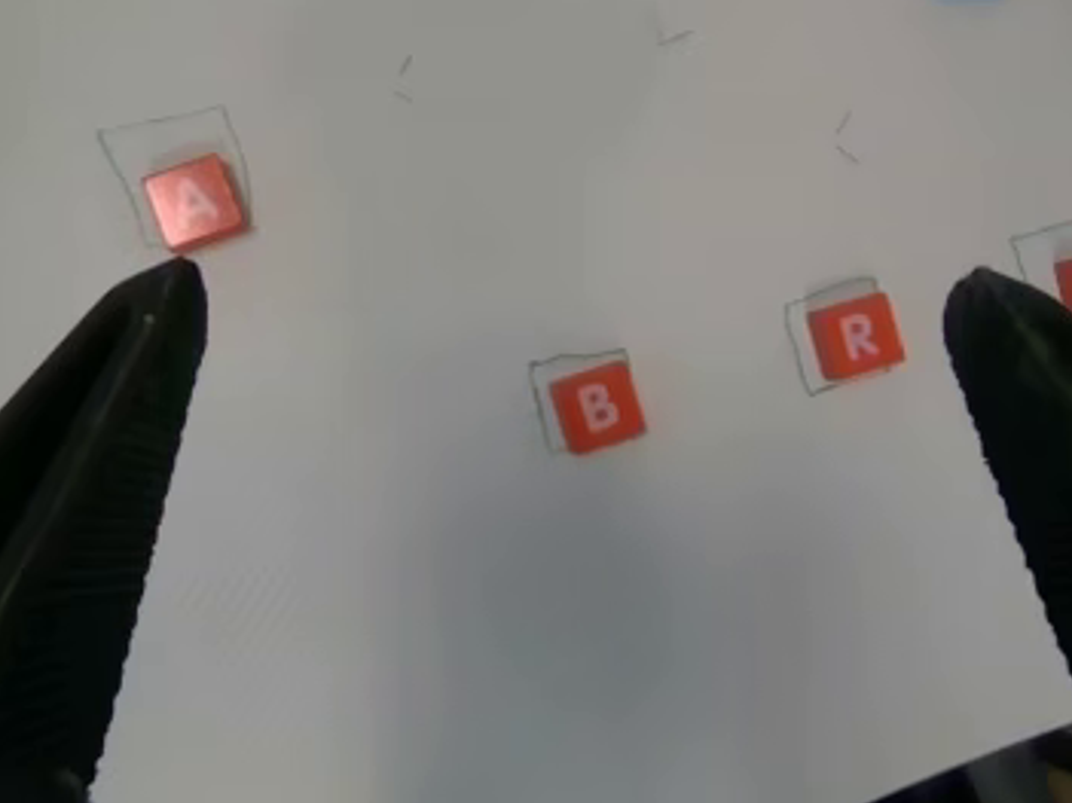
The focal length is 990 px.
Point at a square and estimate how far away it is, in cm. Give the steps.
Pixel: (193, 196)
Edges: (157, 217), (235, 189)
Size in pixels = √((235 - 157)² + (217 - 189)²) = 83 px
Real size ≈ 3.0 cm
Distance from the camera = focal length × real size / size in pixels = 990 × 3.0 / 83 = 35.8 cm
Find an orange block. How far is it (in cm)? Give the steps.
Pixel: (594, 398)
Edges: (557, 421), (636, 396)
Size in pixels = √((636 - 557)² + (421 - 396)²) = 83 px
Real size ≈ 3.2 cm
Distance from the camera = focal length × real size / size in pixels = 990 × 3.2 / 83 = 38.2 cm
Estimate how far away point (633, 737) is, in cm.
39.1
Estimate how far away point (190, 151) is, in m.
0.38
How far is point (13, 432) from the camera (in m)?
0.09
